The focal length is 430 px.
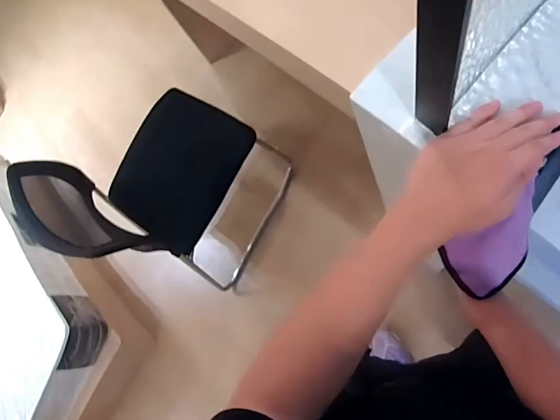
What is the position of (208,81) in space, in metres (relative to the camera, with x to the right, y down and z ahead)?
(-0.335, -0.552, 1.828)

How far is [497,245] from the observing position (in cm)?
45.2

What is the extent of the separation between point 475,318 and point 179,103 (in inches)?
45.50

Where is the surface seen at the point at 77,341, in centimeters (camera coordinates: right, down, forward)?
(-72.1, 42.5, 131.6)

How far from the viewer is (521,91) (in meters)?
0.387

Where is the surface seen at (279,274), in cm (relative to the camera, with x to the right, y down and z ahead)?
(-0.5, 23.1, 157.1)

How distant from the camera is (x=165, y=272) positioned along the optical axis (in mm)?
1633

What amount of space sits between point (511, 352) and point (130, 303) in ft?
5.207

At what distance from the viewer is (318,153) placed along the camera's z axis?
5.082ft

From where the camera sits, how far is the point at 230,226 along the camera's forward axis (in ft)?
5.631

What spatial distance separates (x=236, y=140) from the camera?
1265 millimetres

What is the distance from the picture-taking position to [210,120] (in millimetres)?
1308

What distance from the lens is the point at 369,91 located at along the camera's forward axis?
43.5 centimetres

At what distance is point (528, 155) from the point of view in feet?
1.141
